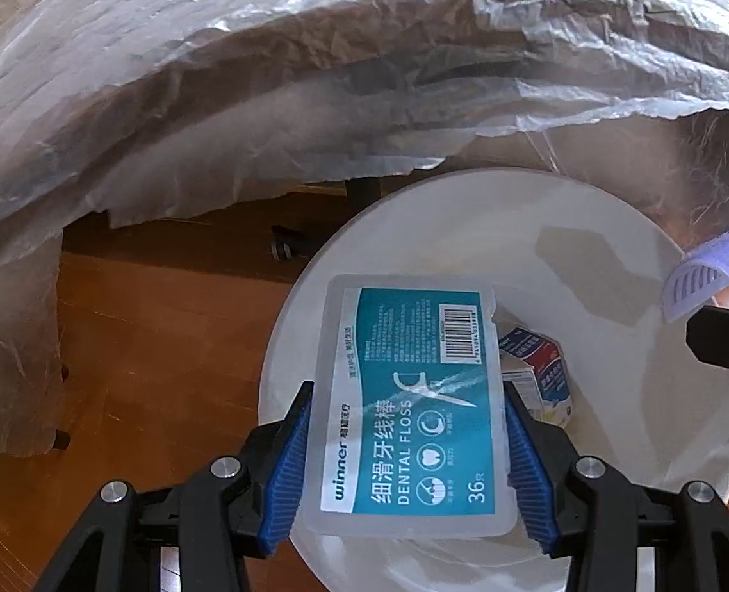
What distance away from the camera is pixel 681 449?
0.185m

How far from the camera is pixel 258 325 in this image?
96.0 cm

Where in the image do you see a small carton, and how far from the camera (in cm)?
(540, 377), 30.5 cm

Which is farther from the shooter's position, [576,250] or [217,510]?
[576,250]

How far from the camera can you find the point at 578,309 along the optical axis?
260 millimetres

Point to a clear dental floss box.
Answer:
(416, 405)

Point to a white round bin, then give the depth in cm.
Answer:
[668,415], 20.6 cm

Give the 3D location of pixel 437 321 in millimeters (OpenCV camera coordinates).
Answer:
(23, 8, 122)

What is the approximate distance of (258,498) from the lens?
0.072 metres

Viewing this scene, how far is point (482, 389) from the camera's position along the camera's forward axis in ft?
0.355

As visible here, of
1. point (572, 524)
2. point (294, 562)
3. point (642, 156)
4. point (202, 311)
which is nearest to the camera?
point (572, 524)

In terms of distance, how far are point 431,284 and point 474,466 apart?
61 mm

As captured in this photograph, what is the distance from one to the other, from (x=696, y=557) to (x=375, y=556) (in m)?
0.186

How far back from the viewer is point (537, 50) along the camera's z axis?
0.055 meters

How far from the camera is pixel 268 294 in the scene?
0.988m

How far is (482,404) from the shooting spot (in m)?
0.105

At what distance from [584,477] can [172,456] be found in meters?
1.024

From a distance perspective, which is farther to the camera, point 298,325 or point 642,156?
point 642,156

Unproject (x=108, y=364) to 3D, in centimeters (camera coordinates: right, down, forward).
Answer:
(-75.5, 19.6, 96.3)

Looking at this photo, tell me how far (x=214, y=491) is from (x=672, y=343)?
0.270m
